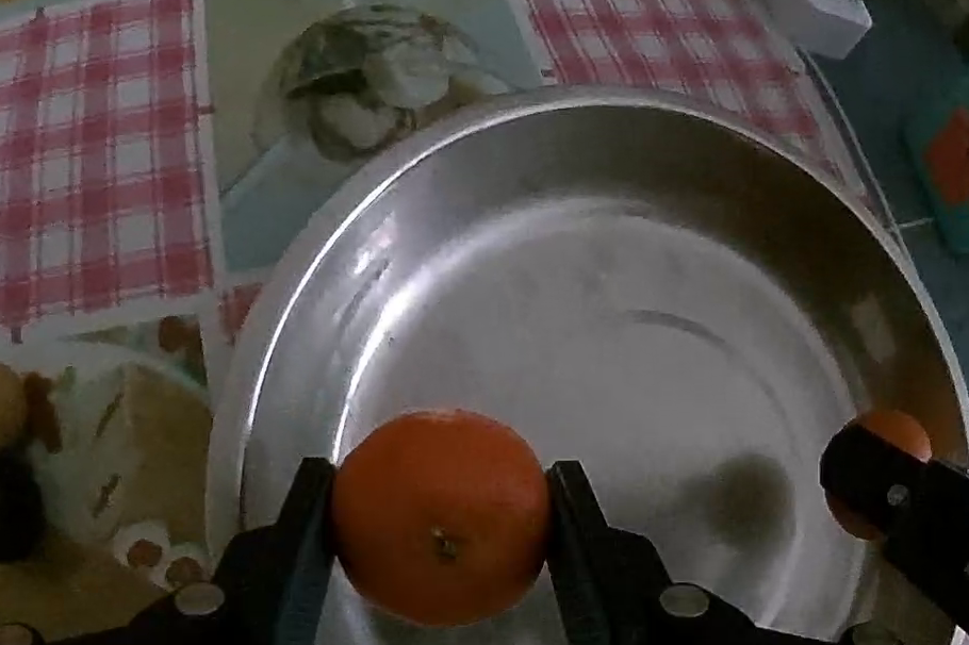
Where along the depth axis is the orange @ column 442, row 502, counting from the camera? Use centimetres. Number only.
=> 9.7
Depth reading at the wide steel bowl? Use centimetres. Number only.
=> 20.0
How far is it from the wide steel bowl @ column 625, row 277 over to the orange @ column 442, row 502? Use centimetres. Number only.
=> 12.5
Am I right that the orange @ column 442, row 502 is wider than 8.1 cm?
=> No.
